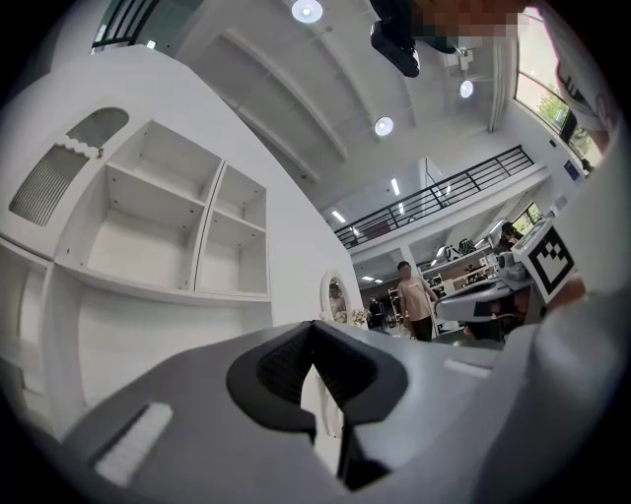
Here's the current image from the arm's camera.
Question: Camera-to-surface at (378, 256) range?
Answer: It's about 4.00 m away.

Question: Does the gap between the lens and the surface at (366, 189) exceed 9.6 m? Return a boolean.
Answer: False

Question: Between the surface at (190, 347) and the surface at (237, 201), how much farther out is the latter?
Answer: It's 0.41 m deeper.

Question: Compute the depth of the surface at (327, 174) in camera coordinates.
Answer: The depth is 5.34 m.

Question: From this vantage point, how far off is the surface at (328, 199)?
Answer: The depth is 5.73 m.

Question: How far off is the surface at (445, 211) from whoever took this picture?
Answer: About 2.98 m.

